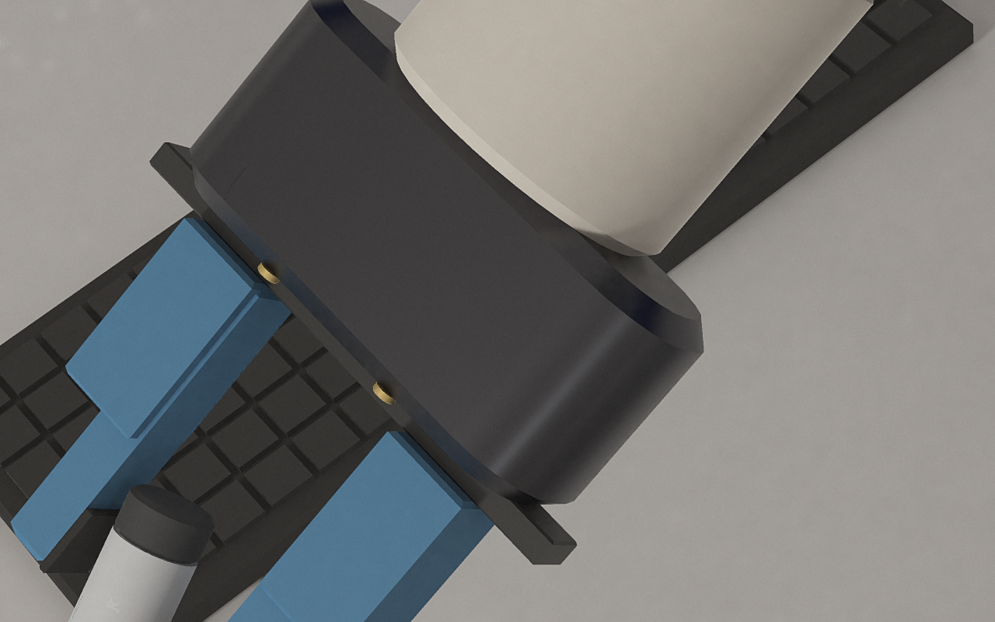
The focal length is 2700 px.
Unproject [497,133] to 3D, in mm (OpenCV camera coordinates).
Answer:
(0, -32, 479)

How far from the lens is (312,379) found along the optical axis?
877mm

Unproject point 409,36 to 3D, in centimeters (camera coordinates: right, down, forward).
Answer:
(-1.6, -5.0, 49.5)

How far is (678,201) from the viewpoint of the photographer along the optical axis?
493 millimetres

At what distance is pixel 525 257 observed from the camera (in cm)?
48.6

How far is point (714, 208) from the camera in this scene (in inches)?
35.13

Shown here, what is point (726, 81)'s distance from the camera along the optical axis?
479mm

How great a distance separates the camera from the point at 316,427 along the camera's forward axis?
86.3 centimetres

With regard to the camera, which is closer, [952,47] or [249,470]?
[249,470]

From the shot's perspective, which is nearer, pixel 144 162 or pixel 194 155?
pixel 194 155

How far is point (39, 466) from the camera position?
87.2 centimetres

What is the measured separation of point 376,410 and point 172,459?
6.8cm

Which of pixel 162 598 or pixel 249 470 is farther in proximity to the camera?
pixel 249 470

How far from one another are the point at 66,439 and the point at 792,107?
0.27m

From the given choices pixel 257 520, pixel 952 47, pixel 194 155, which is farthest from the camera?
pixel 952 47

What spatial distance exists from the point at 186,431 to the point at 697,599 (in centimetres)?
31.5

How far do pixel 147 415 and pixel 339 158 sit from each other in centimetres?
6.7

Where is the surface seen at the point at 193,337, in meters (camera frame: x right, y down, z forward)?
(-0.059, 0.005, 0.525)

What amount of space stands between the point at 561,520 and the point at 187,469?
121 millimetres

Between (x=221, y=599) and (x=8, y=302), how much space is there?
154 millimetres

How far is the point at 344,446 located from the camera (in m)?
0.86

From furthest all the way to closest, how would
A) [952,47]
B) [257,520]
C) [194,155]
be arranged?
[952,47], [257,520], [194,155]

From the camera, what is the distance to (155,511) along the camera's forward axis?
0.53 meters
